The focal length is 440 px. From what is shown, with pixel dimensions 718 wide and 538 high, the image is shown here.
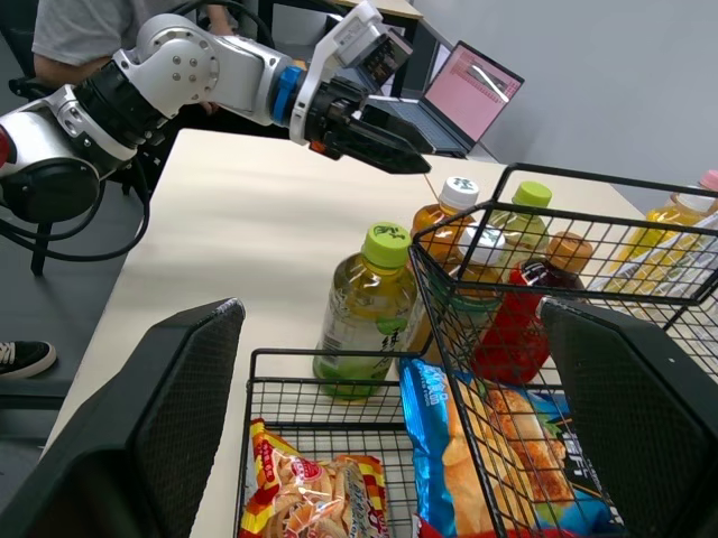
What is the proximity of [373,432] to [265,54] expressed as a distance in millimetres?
305

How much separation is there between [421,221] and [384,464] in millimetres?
196

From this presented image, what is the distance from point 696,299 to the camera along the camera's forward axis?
0.926ft

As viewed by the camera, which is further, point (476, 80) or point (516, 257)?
point (476, 80)

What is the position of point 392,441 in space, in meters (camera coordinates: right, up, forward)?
(0.022, -0.128, 0.330)

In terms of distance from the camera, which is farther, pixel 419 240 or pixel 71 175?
pixel 71 175

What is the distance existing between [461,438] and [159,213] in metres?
0.409

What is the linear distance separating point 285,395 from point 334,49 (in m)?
0.263

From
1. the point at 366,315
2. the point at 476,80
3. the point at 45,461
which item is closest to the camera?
the point at 45,461

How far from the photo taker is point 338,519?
0.226 m

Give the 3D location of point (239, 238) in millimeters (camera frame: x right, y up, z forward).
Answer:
(-137, 37, 485)

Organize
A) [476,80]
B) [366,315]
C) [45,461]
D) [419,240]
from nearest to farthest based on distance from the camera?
[45,461], [419,240], [366,315], [476,80]

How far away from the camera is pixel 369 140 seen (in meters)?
0.338

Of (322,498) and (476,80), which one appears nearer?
(322,498)

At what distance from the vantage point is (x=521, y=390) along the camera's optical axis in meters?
0.286

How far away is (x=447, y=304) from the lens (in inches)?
10.48

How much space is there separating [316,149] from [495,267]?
17.4cm

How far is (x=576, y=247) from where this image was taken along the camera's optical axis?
1.020 feet

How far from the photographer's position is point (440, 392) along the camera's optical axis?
0.274 meters

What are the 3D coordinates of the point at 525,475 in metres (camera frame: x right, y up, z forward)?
(0.090, -0.113, 0.241)

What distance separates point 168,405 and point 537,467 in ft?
0.783

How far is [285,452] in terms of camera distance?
0.841ft

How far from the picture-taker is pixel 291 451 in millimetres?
263
